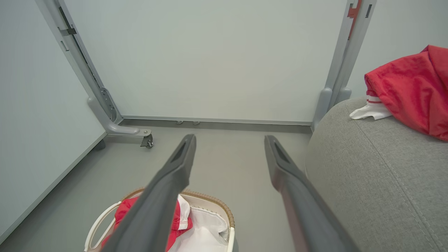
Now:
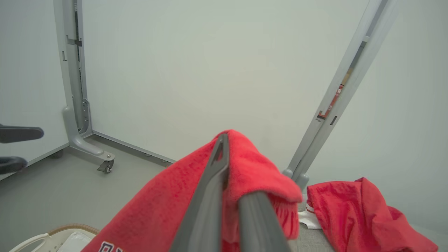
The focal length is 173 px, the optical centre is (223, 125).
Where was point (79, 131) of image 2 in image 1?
[111, 120]
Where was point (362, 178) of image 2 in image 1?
[428, 47]
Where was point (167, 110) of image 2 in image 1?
[182, 68]
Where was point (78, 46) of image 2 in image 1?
[73, 34]
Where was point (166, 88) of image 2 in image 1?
[173, 44]
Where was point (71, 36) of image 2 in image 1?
[63, 26]
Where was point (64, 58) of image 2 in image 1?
[66, 49]
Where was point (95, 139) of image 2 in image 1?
[127, 124]
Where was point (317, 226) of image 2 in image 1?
[385, 114]
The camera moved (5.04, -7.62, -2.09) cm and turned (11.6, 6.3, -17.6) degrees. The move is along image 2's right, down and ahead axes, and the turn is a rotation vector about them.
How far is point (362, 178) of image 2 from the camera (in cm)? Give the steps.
Match in image 1: (428, 47)
Lens distortion: too large to triangulate
Depth by eye ≈ 34.3 cm
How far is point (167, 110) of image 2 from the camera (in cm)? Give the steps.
Match in image 1: (182, 68)
Lens distortion: small
Without the rotation = (182, 68) rotated by (-11.6, -6.3, 17.6) degrees = (178, 91)
Disparity in y = 91 - 110 = -19 px
Pixels from centre = 91 - 125 = -34 px
Depth = (focal length * move down - pixels from centre * move ahead) / disparity = (173 * (-7.62) - (-34) * (-2.09)) / (-19) = (-1318.26 - 71.06) / (-19) = -1389.32 / (-19) = 73.1 cm
